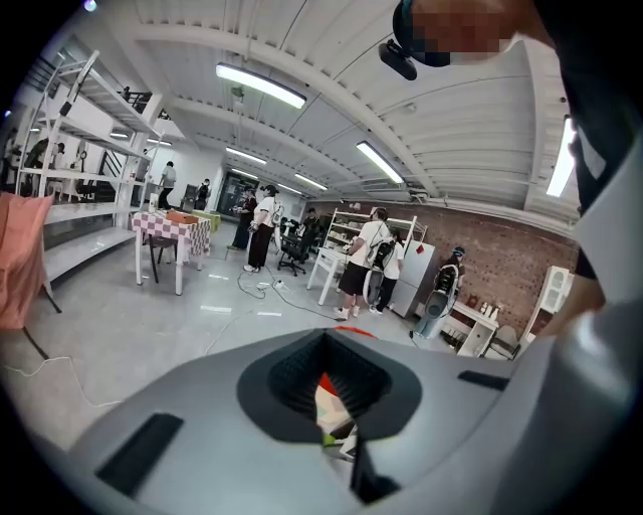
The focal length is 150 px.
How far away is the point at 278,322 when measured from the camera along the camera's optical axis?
1496mm

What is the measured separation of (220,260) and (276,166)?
3.601 metres

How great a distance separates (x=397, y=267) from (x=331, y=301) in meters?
1.202

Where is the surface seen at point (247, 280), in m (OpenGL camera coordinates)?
(-1.105, -0.369, -2.118)

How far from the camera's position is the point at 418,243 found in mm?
2581

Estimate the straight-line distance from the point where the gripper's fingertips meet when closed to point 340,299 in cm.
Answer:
262.4

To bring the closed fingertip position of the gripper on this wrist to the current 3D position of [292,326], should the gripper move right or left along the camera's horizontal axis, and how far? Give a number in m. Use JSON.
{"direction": "left", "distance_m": 0.316}

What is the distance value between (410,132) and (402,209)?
2.169 metres

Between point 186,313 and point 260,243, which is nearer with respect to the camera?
point 186,313

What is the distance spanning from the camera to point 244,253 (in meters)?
3.138

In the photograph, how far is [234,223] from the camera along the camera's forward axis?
5064 millimetres

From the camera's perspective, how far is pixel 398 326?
7.183 feet

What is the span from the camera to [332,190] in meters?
5.047

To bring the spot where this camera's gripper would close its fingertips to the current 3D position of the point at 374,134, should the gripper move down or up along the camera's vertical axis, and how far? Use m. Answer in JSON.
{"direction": "up", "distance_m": 2.008}

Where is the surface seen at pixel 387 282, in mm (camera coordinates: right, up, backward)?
(1060, -432, -2318)

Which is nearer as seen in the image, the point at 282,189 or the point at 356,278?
the point at 356,278

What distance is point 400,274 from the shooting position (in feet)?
9.046

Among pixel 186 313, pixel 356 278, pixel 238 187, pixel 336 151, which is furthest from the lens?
pixel 238 187

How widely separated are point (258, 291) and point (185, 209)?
4729 millimetres

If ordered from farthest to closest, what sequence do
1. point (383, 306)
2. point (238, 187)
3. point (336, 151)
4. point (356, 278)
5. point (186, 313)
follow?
point (238, 187)
point (336, 151)
point (383, 306)
point (356, 278)
point (186, 313)

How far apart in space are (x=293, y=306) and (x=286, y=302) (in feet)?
0.364

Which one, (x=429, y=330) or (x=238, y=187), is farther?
(x=238, y=187)

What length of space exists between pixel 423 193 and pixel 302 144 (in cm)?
285.4

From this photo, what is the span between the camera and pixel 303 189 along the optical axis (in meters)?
4.992

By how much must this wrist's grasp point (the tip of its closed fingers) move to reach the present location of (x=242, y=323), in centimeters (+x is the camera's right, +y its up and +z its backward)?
(-75.6, -59.0, -116.0)

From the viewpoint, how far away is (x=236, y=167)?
4.486 meters

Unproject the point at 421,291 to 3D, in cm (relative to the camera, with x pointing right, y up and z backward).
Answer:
(190.7, -68.5, -255.9)
